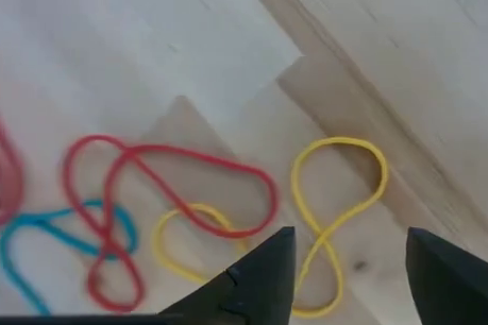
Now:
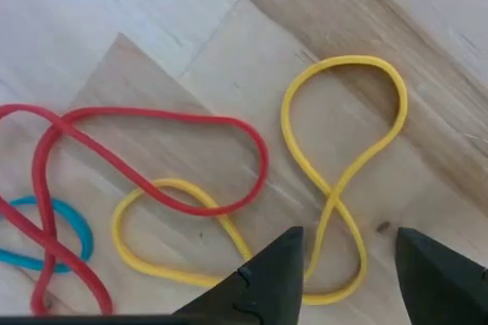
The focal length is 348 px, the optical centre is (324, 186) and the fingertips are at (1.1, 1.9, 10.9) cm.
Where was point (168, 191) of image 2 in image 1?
[199, 213]
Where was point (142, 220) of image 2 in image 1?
[178, 232]
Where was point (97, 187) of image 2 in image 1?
[148, 202]
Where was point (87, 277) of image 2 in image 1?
[129, 267]
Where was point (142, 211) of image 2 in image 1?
[180, 226]
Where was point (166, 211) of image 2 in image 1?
[196, 229]
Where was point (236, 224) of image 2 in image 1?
[247, 247]
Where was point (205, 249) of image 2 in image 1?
[220, 261]
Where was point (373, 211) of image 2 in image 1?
[352, 252]
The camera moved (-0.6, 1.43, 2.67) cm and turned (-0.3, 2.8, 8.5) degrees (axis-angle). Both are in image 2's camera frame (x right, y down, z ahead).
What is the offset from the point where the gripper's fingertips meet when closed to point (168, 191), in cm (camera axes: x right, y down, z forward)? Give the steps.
Match in image 1: (199, 213)
Lens distortion: small
With the camera's turn undone = (199, 213) rotated by (0.3, -2.8, -8.5) degrees = (185, 231)
Disparity in y = 231 - 191 = 40 px
Pixels from centre = 231 - 186 = 45 px
Depth = (focal length · move down - pixels from centre · move ahead) / disparity = (348 · 1.43 - 45 · 2.67) / 40 = (497.64 - 120.15) / 40 = 377.49 / 40 = 9.4 cm
Right of the camera = (x - centre x) · depth / focal length = (168 - 324) · 9.4 / 348 = -4.2 cm
Down from the camera = (y - centre y) · depth / focal length = (191 - 186) · 9.4 / 348 = 0.1 cm
From the fingertips = (right, down, depth) - fingertips = (-4.2, 0.1, 9.4) - (1.1, 1.9, 10.9) = (-5.3, -1.8, -1.5) cm
If I closed now, would that point be between the fingertips? no
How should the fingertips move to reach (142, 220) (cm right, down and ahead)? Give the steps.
Match in image 1: (178, 232)
Lens distortion: small
With the camera's turn undone = (178, 232) rotated by (0.3, -2.8, -8.5) degrees = (166, 254)
Disparity in y = 254 - 220 = 34 px
Pixels from centre = 254 - 186 = 68 px
Depth = (focal length · move down - pixels from centre · move ahead) / disparity = (348 · 1.43 - 68 · 2.67) / 34 = (497.64 - 181.56) / 34 = 316.08 / 34 = 9.3 cm
Right of the camera = (x - centre x) · depth / focal length = (142 - 324) · 9.3 / 348 = -4.9 cm
Down from the camera = (y - centre y) · depth / focal length = (220 - 186) · 9.3 / 348 = 0.9 cm
From the fingertips = (right, down, depth) - fingertips = (-4.9, 0.9, 9.3) - (1.1, 1.9, 10.9) = (-6.0, -1.0, -1.6) cm
If I closed now, would that point be between the fingertips? no
